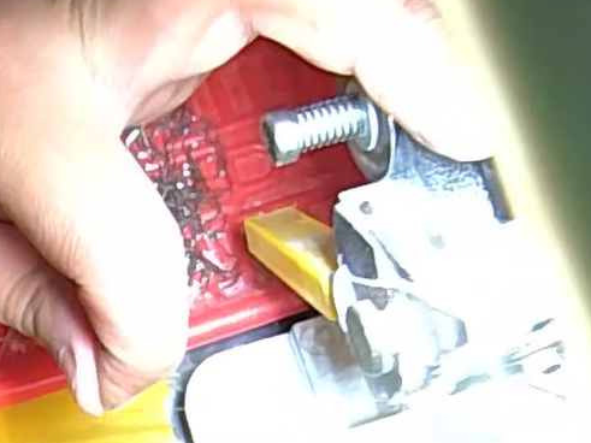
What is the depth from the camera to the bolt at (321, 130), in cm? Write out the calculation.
Edge pixels: (263, 138), (379, 120)
Real size parallel to the image plane: about 2.0 cm
Size in pixels = sqrt((379 - 263)^2 + (138 - 120)^2) = 117 px
Focal length: about 860 px
Distance = focal length * real size / size in pixels = 860 * 2.0 / 117 = 14.7 cm
